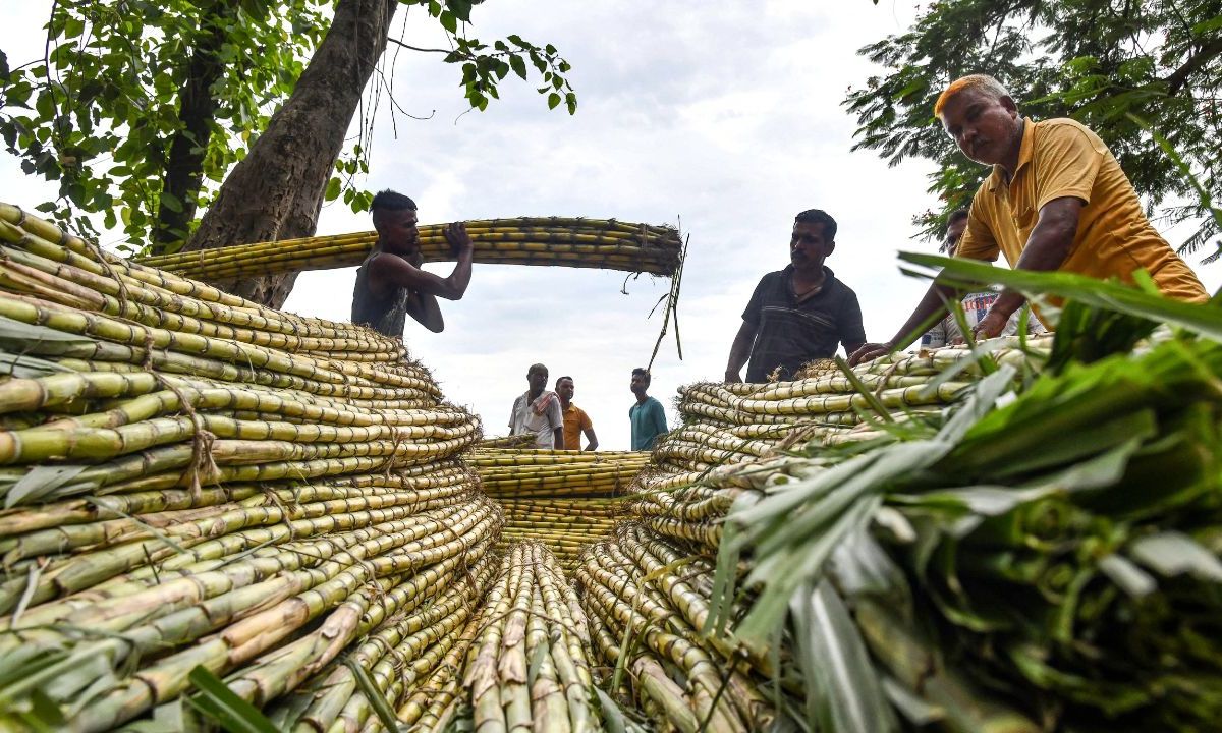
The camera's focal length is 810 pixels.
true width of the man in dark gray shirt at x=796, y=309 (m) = 0.52
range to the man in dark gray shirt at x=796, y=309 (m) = 3.43
